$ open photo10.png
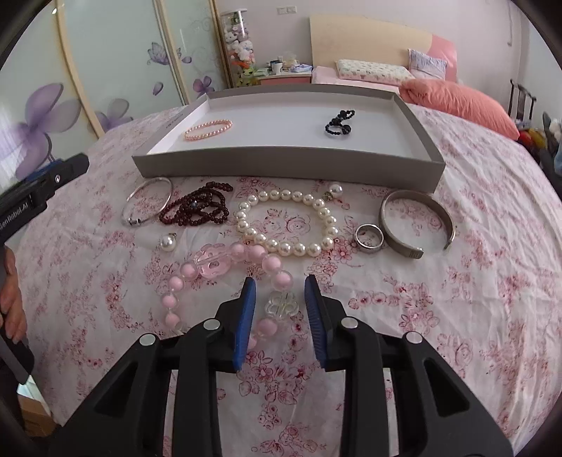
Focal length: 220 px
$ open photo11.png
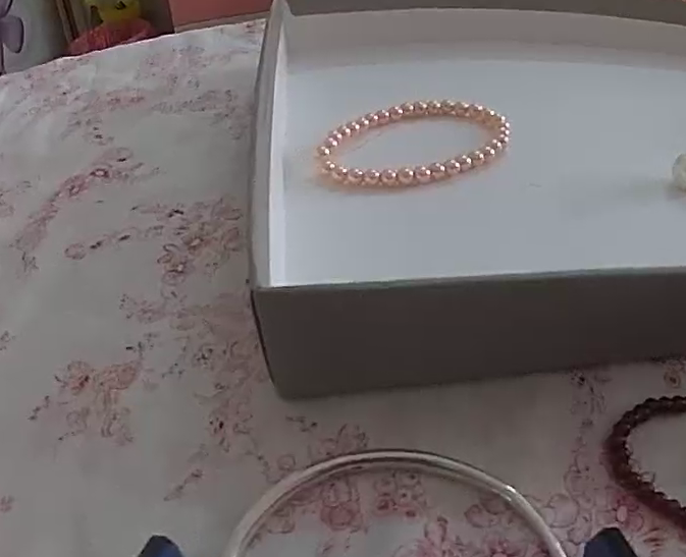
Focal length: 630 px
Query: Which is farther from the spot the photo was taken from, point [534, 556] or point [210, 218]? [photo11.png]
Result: point [210, 218]
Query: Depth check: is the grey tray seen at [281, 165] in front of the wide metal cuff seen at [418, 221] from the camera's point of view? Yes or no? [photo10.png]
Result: no
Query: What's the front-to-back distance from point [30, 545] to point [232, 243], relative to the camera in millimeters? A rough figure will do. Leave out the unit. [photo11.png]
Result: 70
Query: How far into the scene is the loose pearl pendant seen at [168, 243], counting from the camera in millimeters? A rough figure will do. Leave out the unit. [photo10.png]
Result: 152
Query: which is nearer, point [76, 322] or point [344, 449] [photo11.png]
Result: point [344, 449]
